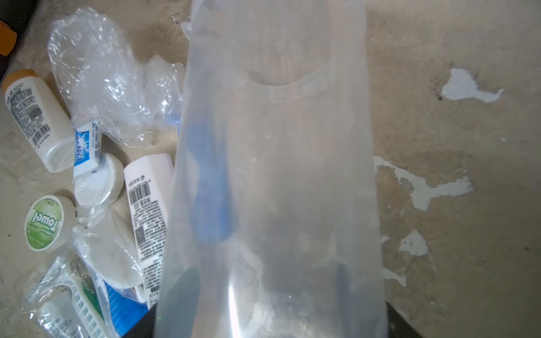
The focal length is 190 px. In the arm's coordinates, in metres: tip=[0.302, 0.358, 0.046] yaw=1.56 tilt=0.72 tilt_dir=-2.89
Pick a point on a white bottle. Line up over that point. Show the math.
White bottle: pixel (149, 173)
Spot straight below the gripper: (281, 261)
Error right in the image ≈ -0.091 m
Error up in the image ≈ 0.054 m
Image right, in the arm's axes = (cos(yaw), sin(yaw)) = (cos(1.56), sin(1.56)) = (0.011, 1.000)
Image up, in the arm's axes = (-sin(yaw), cos(yaw)) = (-1.000, 0.011)
Move = error right · image right + error up · image up = -0.091 · (0.011, 1.000) + 0.054 · (-1.000, 0.011) = (-0.055, -0.090) m
Goal = tip + move = (0.302, 0.358) + (-0.055, -0.090) = (0.247, 0.268) m
Length of the move = √((-0.055)² + (-0.090)²) = 0.105 m
Lined up to begin with (within 0.02 m)? 0.105 ≥ 0.02, so no
